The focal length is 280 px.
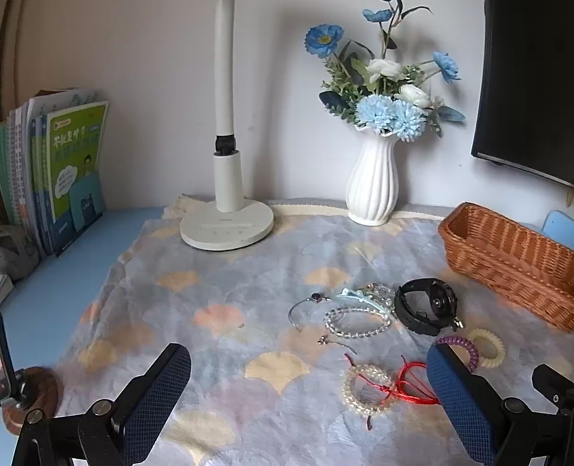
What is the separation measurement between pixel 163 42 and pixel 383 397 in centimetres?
64.9

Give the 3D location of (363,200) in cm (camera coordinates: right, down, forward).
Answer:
(12.5, -5.5, 45.7)

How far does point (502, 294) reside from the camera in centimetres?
31.2

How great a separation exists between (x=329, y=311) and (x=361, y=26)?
0.48 metres

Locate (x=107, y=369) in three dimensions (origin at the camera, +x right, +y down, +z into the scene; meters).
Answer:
(-0.184, 0.129, 0.218)

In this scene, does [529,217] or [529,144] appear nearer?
[529,144]

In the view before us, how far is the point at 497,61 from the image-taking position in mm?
320

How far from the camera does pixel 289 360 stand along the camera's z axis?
0.802 ft

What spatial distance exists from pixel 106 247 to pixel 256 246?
274 millimetres

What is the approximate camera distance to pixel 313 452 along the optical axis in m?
0.16

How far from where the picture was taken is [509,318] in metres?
0.27

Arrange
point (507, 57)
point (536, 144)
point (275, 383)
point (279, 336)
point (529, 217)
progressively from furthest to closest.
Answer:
point (529, 217)
point (536, 144)
point (507, 57)
point (279, 336)
point (275, 383)

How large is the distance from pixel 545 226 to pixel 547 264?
30.5cm

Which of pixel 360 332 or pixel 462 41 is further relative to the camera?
pixel 462 41

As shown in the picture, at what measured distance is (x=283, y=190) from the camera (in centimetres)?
56.9

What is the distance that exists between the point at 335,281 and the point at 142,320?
241 millimetres

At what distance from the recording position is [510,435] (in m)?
0.04

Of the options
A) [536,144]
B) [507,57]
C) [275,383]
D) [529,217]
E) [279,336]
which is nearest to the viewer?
[275,383]

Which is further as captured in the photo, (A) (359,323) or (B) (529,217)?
(B) (529,217)

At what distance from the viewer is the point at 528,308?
0.919 feet

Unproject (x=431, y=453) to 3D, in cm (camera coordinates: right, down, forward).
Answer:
(11.1, 17.2, 15.0)

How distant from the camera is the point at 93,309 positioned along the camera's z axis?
29.3 cm

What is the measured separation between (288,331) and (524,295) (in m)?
0.32
